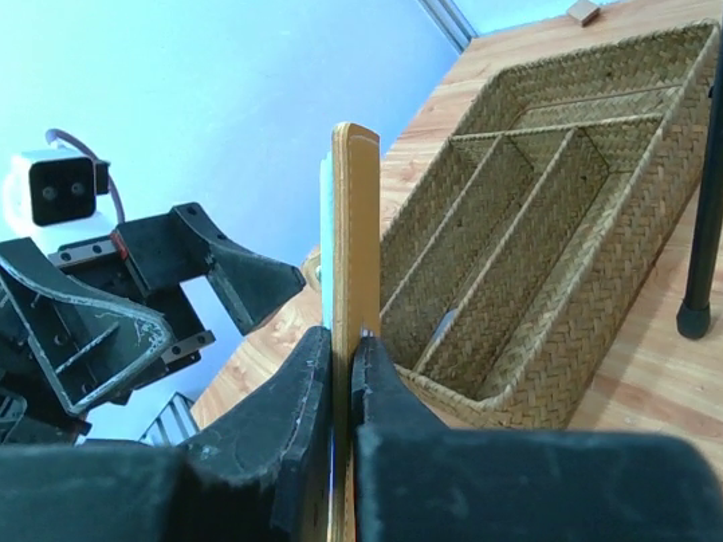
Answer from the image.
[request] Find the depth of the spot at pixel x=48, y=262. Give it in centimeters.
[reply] That's 31.0 centimeters.
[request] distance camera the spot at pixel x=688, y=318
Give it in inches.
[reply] Around 13.5 inches.
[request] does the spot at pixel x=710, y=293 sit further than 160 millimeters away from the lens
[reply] yes
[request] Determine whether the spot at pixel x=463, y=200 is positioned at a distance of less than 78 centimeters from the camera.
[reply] yes
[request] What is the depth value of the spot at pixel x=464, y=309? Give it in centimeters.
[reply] I'd say 42.9 centimeters.
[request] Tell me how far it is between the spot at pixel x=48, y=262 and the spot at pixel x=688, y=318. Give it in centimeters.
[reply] Roughly 37.0 centimeters in a straight line.
